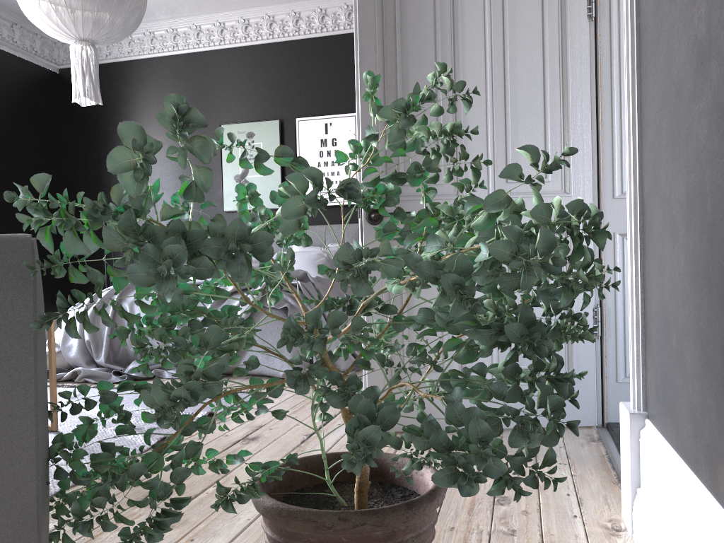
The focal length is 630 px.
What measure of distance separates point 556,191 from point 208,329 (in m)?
2.39

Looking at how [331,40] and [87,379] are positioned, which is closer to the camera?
[87,379]

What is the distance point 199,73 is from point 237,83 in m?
0.55

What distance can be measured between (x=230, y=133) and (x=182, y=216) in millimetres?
310

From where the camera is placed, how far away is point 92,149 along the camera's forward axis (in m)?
8.18

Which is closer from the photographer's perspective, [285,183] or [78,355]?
[285,183]

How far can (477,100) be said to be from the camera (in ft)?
9.31

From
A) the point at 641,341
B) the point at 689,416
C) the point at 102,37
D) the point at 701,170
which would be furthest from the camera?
the point at 102,37

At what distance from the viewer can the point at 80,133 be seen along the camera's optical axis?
8217 mm

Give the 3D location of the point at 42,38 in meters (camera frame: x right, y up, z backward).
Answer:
(-4.03, 3.09, -7.90)

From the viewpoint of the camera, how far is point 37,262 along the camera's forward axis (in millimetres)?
793

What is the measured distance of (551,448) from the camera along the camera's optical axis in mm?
765

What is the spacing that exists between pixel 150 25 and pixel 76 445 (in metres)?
7.92

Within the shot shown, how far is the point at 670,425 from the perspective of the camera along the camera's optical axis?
1426 millimetres

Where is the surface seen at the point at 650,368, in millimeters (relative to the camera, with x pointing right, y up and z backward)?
(753, -219, -1635)

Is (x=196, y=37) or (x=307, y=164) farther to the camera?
(x=196, y=37)

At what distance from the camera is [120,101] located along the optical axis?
317 inches

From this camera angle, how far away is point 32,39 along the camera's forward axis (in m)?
7.77

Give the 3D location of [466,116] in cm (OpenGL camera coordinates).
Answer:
(47, 76, -284)

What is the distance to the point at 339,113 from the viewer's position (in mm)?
7289

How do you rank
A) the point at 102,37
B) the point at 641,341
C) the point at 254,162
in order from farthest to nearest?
the point at 102,37
the point at 641,341
the point at 254,162

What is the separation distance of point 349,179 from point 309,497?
0.80m

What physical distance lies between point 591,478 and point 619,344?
0.88 meters
